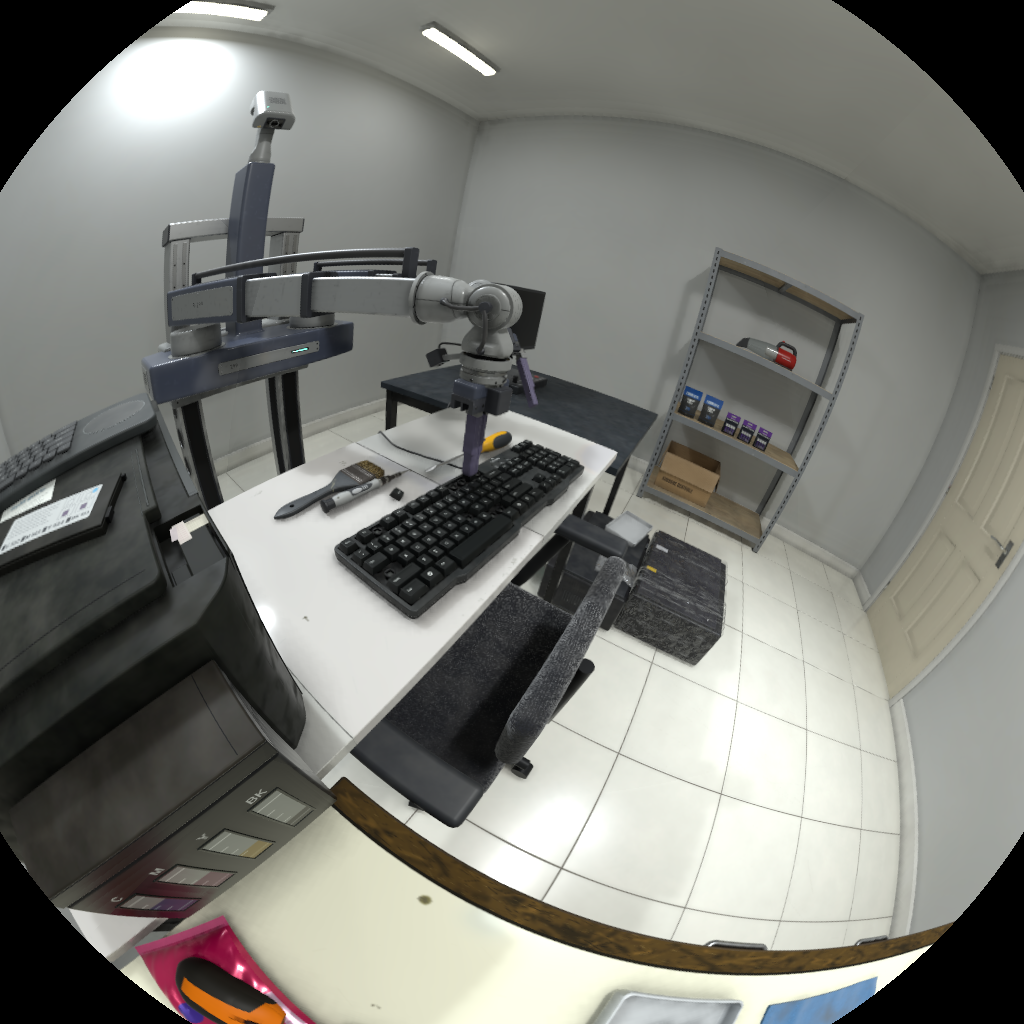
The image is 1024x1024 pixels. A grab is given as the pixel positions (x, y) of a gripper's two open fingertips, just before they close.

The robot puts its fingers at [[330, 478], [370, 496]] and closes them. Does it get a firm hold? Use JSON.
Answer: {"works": true}

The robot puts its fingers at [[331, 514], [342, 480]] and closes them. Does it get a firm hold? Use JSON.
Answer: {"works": false, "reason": "finger_hits_object"}

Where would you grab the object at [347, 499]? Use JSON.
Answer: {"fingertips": [[320, 485], [356, 507]]}

